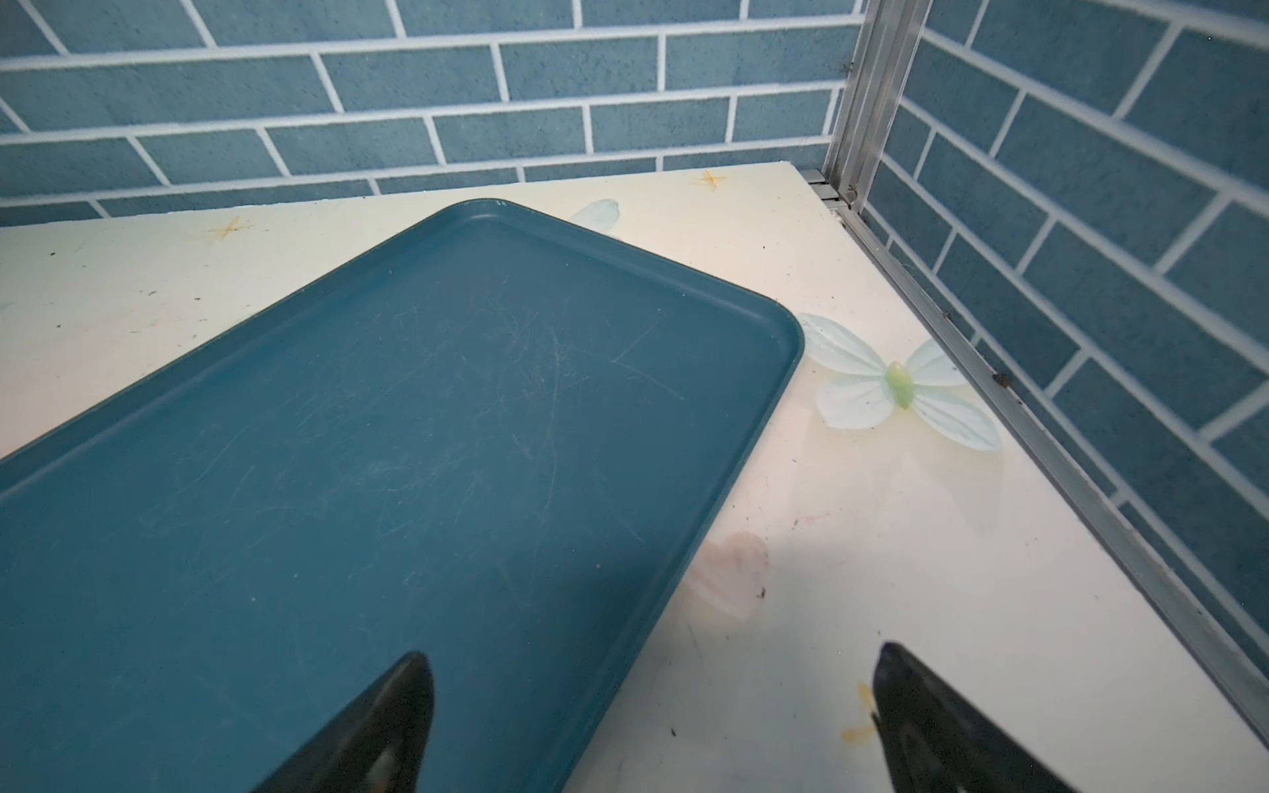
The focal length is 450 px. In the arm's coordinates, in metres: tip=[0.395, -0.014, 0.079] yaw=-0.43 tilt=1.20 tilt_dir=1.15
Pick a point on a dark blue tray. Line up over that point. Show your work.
Dark blue tray: at (443, 460)
Where the gripper would land: (645, 731)
Offset right in the image ≈ -0.089 m
Offset up in the image ≈ 0.095 m
Image right, in the arm's axes = (cos(yaw), sin(yaw)) = (cos(-0.43), sin(-0.43)) = (0.909, -0.417)
Image up, in the arm's axes = (-sin(yaw), cos(yaw)) = (0.417, 0.909)
Move = offset right × image right + offset up × image up = -0.089 × (0.909, -0.417) + 0.095 × (0.417, 0.909) = (-0.041, 0.123) m
Goal = tip + move = (0.395, -0.014) + (-0.041, 0.123) = (0.354, 0.109) m
Distance to move = √((-0.041)² + 0.123²) = 0.130 m
Lined up before moving (within 0.02 m)? 0.130 ≥ 0.02, so no
